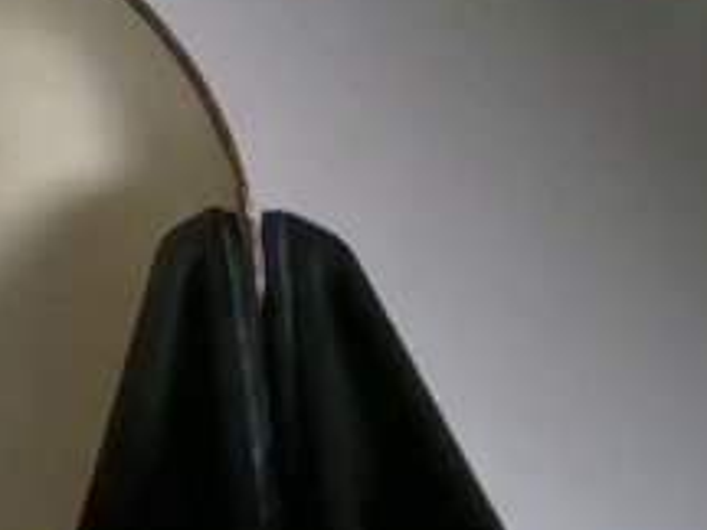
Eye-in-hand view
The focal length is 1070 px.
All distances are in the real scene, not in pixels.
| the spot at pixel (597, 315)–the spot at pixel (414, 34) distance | 5.4 centimetres. |
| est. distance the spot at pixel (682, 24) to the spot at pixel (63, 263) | 10.6 centimetres. |
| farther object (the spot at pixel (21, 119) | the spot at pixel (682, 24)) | The spot at pixel (682, 24). |
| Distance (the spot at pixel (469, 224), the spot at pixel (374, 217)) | 1.4 centimetres. |
